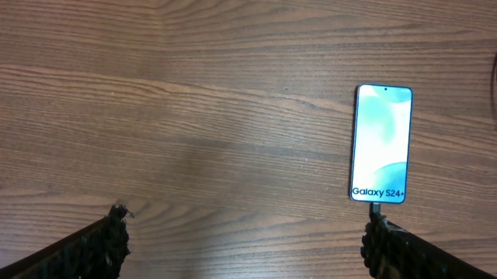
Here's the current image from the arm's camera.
**Along the approach axis only, how far from the fingertips to the phone at (x=384, y=101)? Answer in inches. Just the number.**
10.1

**Is the phone at (x=384, y=101) on the gripper's right or left side?**
right

